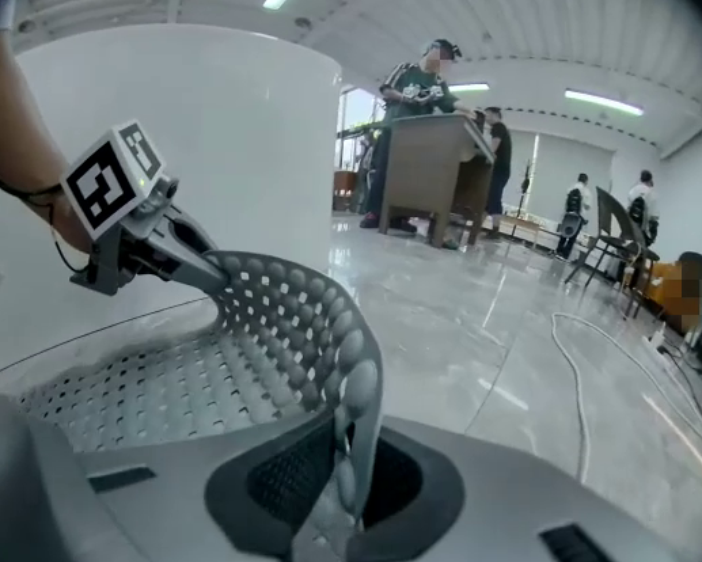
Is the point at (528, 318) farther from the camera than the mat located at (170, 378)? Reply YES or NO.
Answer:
YES
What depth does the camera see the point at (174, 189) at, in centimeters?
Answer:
It's 16.7 centimeters away.
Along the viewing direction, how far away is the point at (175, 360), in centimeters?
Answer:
Its depth is about 21.5 centimeters.
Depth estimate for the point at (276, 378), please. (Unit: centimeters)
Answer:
Somewhere near 20.5 centimeters.
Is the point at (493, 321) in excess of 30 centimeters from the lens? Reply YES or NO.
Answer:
YES
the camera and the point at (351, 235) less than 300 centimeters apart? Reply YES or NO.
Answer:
YES
